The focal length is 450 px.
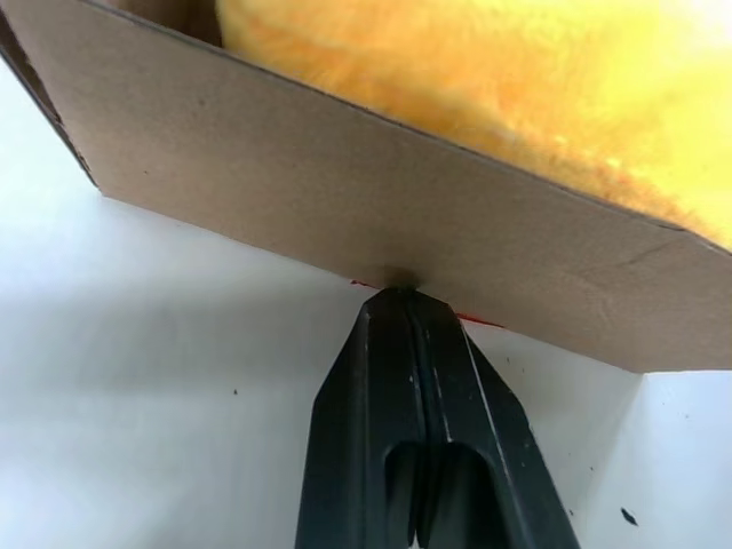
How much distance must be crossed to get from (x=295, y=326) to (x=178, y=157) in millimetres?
40

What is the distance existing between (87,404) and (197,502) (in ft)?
0.09

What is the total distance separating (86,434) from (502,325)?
0.284ft

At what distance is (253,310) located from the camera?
0.09 m

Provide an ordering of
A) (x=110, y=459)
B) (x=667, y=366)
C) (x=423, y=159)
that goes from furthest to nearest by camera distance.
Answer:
(x=667, y=366), (x=110, y=459), (x=423, y=159)

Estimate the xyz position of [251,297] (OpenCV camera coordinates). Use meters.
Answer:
(-0.023, 0.004, 0.092)

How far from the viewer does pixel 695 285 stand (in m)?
0.06

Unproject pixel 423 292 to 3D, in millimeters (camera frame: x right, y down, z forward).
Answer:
(12, 3, 94)

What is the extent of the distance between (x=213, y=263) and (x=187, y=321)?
1.3 cm

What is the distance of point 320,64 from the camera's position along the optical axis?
0.06 meters

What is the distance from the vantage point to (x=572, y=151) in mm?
61

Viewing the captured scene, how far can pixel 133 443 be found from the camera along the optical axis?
79mm

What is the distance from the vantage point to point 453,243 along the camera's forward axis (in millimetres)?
68

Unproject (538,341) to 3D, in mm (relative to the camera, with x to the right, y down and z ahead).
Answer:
(43, 16, 110)

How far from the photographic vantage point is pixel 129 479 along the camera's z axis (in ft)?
0.25

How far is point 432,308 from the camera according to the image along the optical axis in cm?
8.0

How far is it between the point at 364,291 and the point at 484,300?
25mm

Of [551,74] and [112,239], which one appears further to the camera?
[112,239]

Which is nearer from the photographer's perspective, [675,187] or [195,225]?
[675,187]

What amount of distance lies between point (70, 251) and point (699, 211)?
107mm

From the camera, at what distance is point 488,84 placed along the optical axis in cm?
6.0

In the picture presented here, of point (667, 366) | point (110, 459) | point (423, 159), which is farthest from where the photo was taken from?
point (667, 366)
